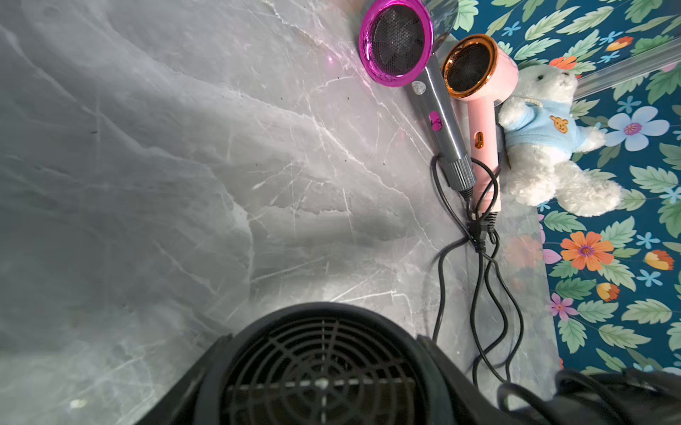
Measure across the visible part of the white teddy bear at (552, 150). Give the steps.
Real size ≈ 28.1 cm
Edge pixels: (526, 67), (572, 213)
Apparent size = √((572 − 526)² + (213 − 67)²) = 153 px
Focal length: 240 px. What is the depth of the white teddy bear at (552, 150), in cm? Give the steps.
Distance = focal length × real size / apparent size = 240 × 28.1 / 153 = 44.1 cm
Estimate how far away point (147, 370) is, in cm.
12.8
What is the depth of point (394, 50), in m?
0.248
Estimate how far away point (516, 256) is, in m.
0.468
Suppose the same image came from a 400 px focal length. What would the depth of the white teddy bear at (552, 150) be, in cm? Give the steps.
Distance = focal length × real size / apparent size = 400 × 28.1 / 153 = 73.5 cm
